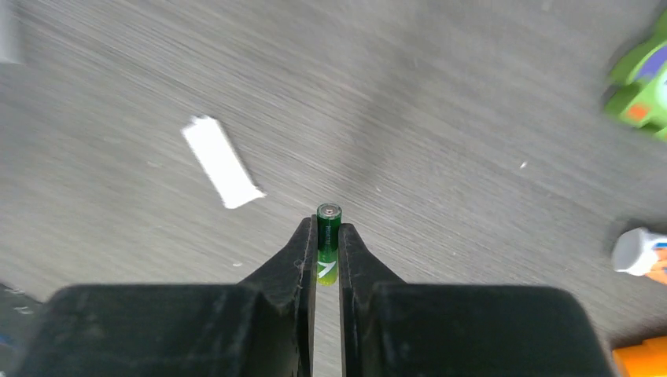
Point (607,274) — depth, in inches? Depth: 8.9 inches.
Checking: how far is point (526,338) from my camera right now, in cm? Somewhere near 3.1 centimeters.
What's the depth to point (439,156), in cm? That's 21.7 centimeters.
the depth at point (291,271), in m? Looks like 0.087 meters.
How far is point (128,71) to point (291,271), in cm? About 21.3 centimeters apart.
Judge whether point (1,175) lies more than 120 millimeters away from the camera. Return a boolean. true
